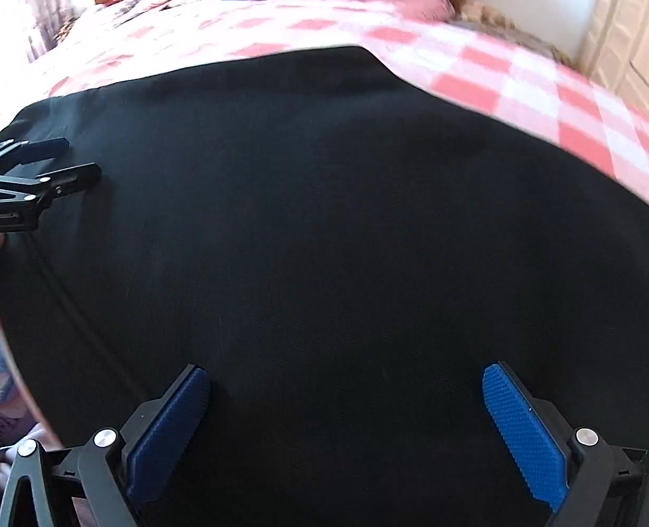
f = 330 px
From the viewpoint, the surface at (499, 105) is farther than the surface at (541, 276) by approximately four inches.
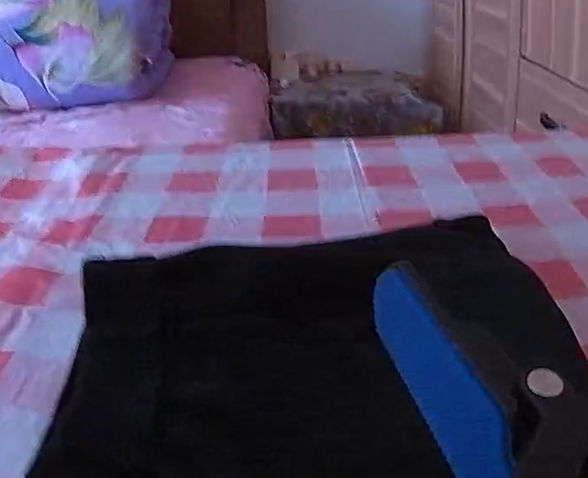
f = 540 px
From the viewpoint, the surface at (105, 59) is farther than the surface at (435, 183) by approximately twenty-four inches.
